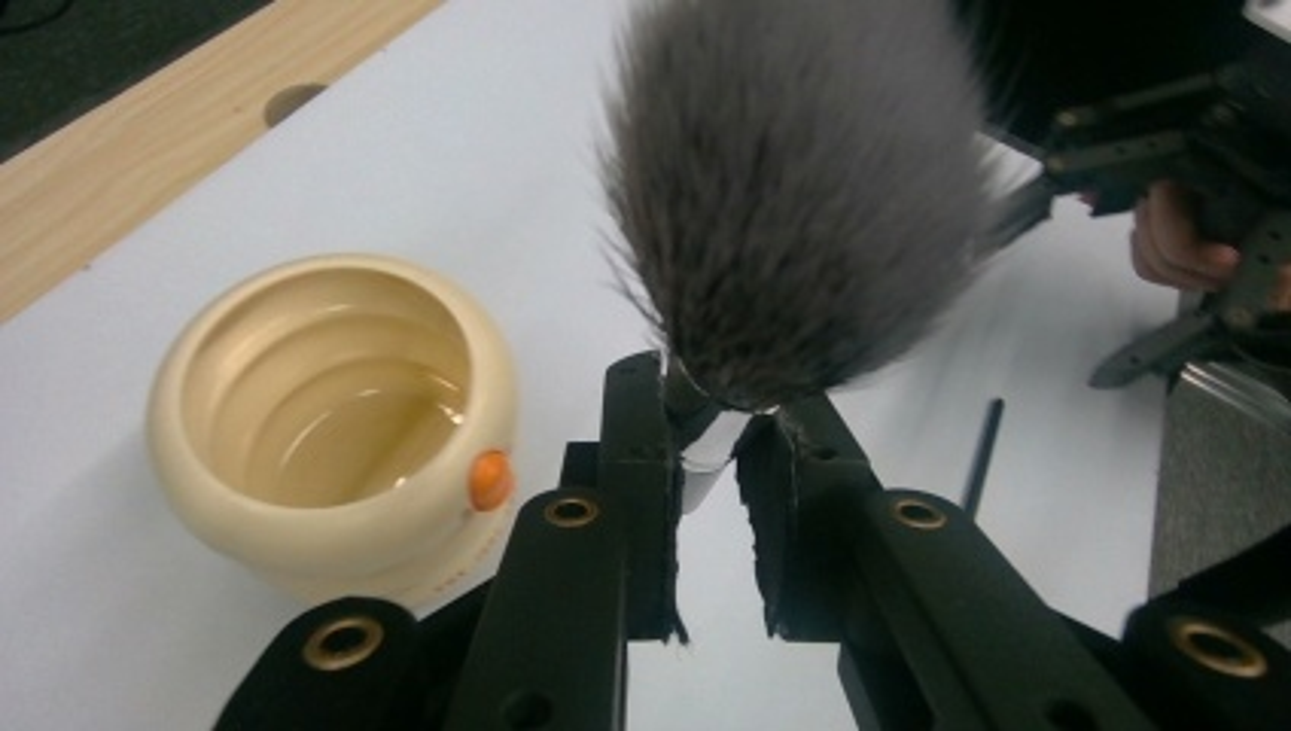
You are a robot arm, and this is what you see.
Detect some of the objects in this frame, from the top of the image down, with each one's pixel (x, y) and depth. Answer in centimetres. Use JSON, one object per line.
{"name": "cream ceramic bowl", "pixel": [333, 427], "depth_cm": 26.8}
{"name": "dark thin stick", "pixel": [975, 482], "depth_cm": 32.6}

